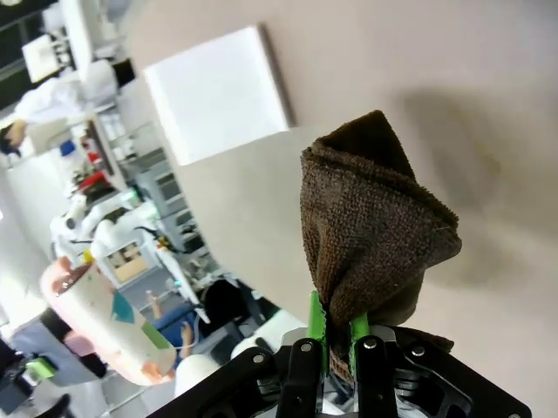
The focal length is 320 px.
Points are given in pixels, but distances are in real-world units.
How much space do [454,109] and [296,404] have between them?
178mm

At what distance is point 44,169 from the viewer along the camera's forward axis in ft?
13.767

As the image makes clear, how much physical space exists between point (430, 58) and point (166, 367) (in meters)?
0.285

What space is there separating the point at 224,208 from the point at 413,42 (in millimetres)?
438

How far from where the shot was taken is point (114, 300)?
0.204 meters

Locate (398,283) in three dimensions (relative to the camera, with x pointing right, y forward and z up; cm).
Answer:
(4.8, 11.4, -2.5)

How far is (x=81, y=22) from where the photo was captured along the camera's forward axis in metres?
0.986

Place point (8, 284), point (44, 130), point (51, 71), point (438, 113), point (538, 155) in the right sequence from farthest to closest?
point (44, 130)
point (51, 71)
point (8, 284)
point (438, 113)
point (538, 155)

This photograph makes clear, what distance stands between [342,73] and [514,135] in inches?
5.18

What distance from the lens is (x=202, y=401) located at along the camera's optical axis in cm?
8.1

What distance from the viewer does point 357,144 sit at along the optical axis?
0.131 m

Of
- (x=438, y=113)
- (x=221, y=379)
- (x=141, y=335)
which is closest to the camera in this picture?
(x=221, y=379)

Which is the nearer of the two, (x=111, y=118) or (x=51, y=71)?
(x=51, y=71)

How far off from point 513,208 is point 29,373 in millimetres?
419

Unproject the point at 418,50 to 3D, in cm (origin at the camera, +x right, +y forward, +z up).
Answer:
(8.8, 16.1, 10.3)

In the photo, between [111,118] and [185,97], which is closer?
[185,97]

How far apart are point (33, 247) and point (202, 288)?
377.1 centimetres

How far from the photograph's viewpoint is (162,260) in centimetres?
249.5

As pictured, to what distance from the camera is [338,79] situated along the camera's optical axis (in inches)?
8.81

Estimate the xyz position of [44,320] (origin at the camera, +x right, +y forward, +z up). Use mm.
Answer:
(-189, 205, -84)

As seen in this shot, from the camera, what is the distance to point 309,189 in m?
0.131

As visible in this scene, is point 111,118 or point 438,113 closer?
point 438,113

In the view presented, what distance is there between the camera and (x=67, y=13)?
1.069 meters
